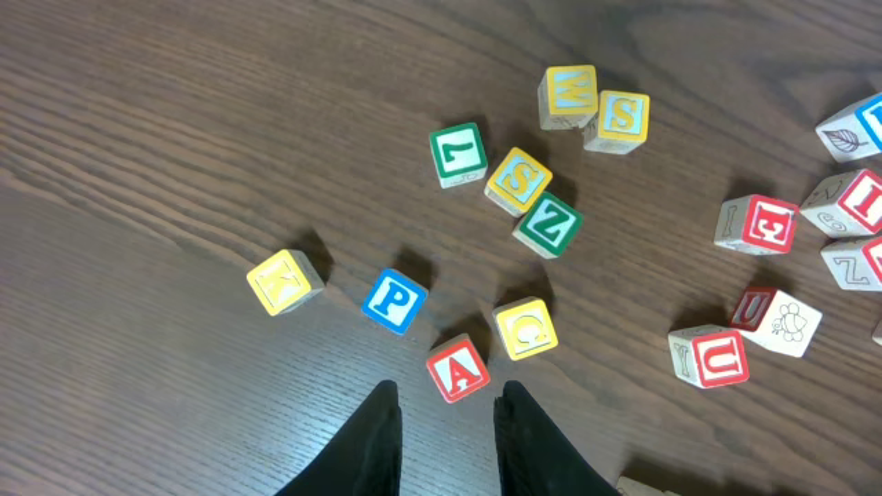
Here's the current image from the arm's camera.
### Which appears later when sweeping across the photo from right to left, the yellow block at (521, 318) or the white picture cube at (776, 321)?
the yellow block

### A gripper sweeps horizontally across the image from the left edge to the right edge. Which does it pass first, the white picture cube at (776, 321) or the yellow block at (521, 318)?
the yellow block

